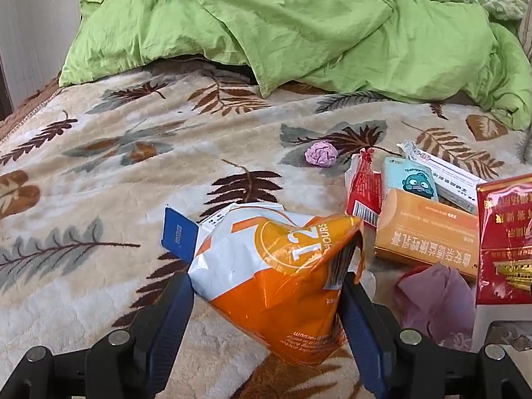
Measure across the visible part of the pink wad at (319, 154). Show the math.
Actual size ≈ 3.6 cm
Endpoints: (305, 154), (338, 154)
Size in the image = 338 - 305 = 33 px
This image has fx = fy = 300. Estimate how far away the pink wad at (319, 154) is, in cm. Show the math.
Distance = focal length * actual size / size in the image = 300 * 3.6 / 33 = 32.7 cm
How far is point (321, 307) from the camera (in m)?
0.092
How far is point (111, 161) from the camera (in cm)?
30.5
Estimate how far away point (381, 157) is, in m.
0.341
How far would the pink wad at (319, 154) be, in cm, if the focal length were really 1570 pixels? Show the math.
Distance = focal length * actual size / size in the image = 1570 * 3.6 / 33 = 171.3 cm
